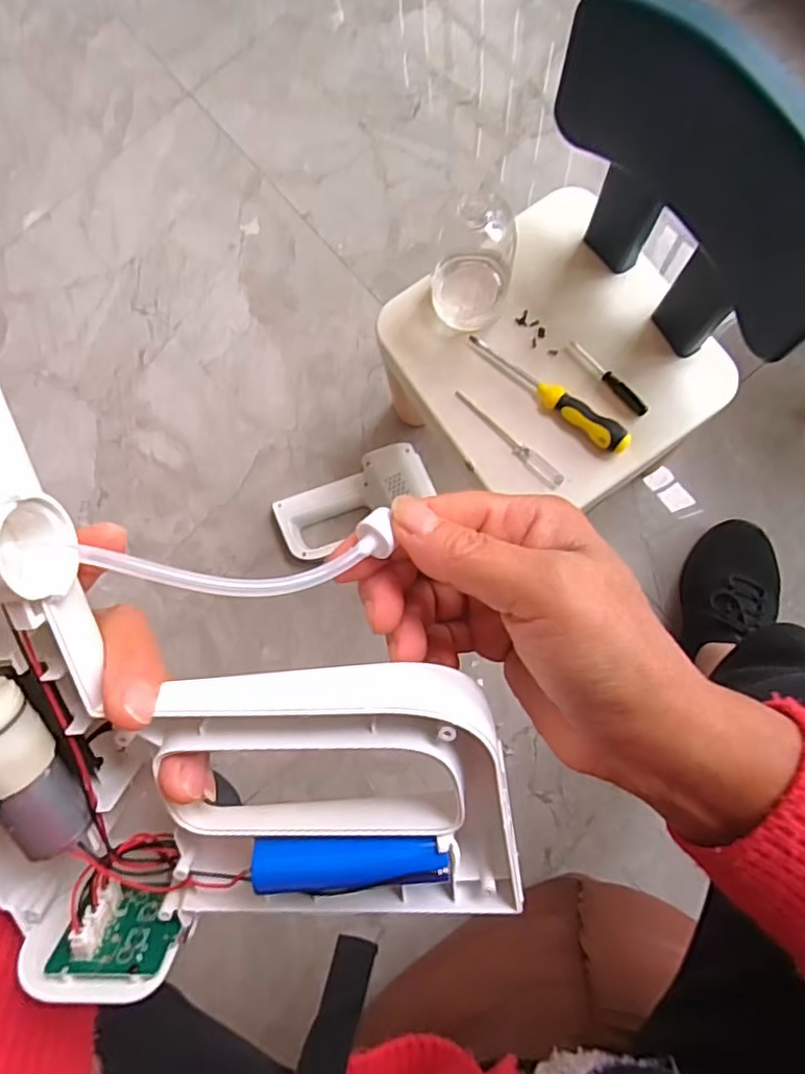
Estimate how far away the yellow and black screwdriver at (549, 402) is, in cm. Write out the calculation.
Edge pixels: (469, 340), (628, 447)
Actual size parallel to the image plane: about 16.1 cm
Size in pixels = sqrt((628 - 469)^2 + (447 - 340)^2) = 192 px
Focal length: about 620 px
Depth = focal length * actual size / size in pixels = 620 * 16.1 / 192 = 52.0 cm
